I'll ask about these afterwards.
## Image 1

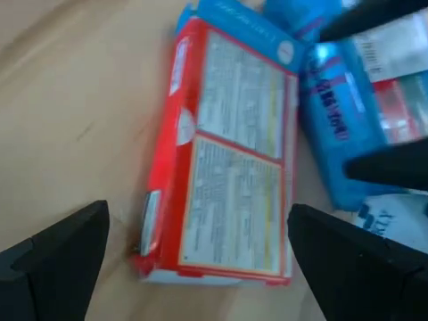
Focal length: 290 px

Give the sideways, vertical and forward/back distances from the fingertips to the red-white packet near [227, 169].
15 mm right, 7 mm up and 28 mm forward.
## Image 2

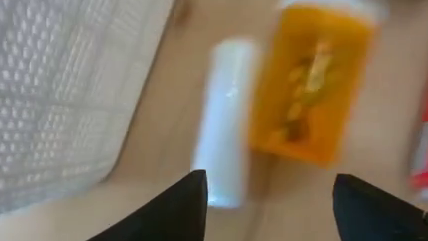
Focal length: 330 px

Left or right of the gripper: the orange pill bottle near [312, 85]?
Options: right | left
right
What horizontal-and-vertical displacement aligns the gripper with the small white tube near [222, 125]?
19 mm left and 3 mm up.
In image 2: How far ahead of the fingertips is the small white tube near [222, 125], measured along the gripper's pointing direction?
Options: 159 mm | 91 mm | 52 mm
52 mm
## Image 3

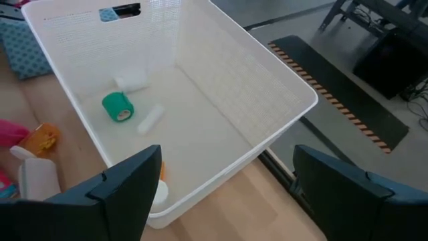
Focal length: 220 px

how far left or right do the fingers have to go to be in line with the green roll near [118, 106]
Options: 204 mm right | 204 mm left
204 mm left
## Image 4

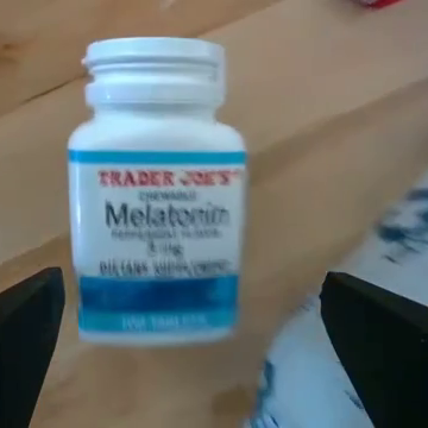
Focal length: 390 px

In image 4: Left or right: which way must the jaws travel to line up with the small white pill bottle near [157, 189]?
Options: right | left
left
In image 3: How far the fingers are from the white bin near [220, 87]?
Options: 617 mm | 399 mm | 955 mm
399 mm
